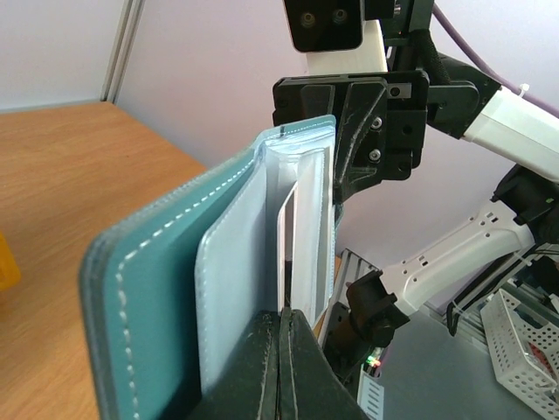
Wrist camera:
pixel column 536, row 150 z-depth (mm): 343
range offset pixel column 537, row 236 behind pixel column 453, row 125 (mm): 108
pixel column 41, row 222 observed depth (mm): 485
